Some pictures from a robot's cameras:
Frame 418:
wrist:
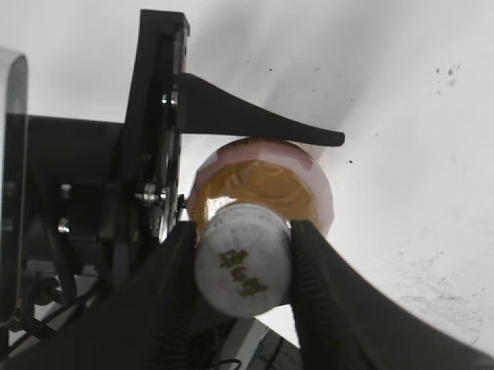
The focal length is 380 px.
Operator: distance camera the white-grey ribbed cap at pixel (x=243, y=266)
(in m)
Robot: 0.104
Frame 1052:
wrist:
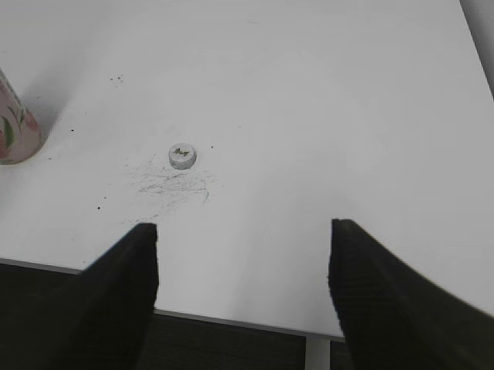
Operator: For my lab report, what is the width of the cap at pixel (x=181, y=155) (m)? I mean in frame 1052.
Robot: 0.030
